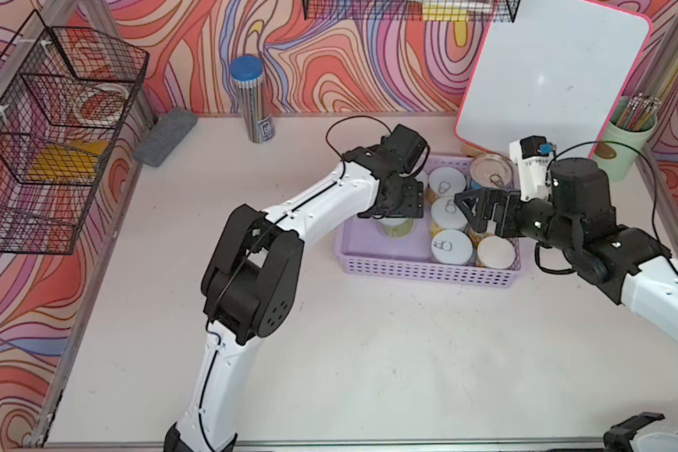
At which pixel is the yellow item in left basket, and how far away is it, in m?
(63, 162), 0.728 m
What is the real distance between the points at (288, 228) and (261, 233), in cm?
4.0
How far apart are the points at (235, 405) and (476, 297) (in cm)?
47.5
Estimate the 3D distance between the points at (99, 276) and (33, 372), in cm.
21.1
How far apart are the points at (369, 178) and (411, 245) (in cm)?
34.3
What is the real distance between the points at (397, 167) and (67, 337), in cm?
70.5
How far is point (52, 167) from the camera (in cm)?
74.1
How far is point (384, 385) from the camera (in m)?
0.84
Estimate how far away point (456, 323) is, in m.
0.91
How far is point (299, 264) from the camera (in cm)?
56.9
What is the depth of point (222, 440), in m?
0.65
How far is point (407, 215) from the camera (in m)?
0.89
